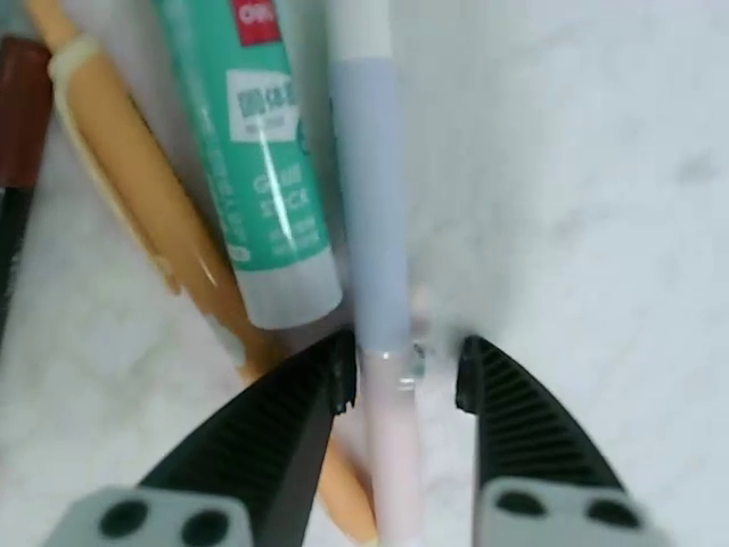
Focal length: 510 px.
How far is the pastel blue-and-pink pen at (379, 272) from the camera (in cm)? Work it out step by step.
True size ≈ 1.2 cm
Endpoints: (351, 275), (407, 270)
Size in pixels = √((407 − 351)² + (275 − 270)²) = 56 px
Distance = focal length × true size ÷ size in pixels = 510 × 1.2 ÷ 56 = 10.9 cm
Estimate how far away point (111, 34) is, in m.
0.098
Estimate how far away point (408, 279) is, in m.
0.123
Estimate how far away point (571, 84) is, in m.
0.107
